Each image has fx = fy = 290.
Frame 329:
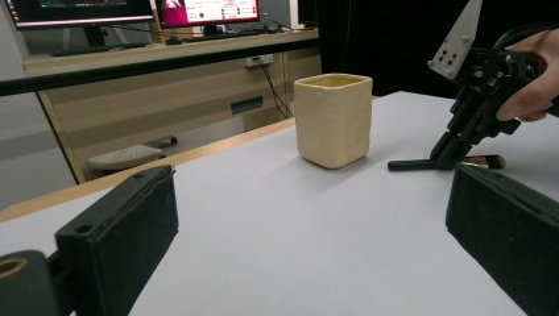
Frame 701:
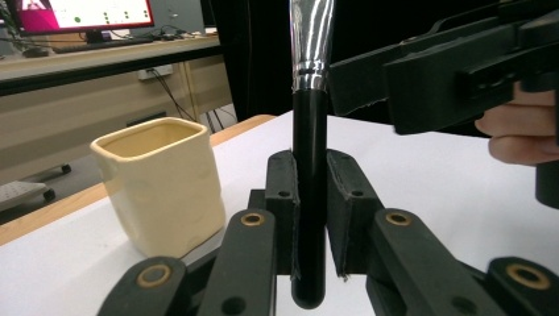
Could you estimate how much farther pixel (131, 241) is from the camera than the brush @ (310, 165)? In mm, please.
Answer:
200 millimeters
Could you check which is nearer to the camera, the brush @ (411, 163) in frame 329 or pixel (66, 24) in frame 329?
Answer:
The brush @ (411, 163) in frame 329
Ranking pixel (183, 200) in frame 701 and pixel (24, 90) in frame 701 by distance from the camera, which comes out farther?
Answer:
Pixel (24, 90) in frame 701
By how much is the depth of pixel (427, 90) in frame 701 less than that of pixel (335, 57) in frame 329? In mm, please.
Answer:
1433 millimeters
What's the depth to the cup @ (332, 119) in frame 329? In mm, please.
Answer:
341 millimeters
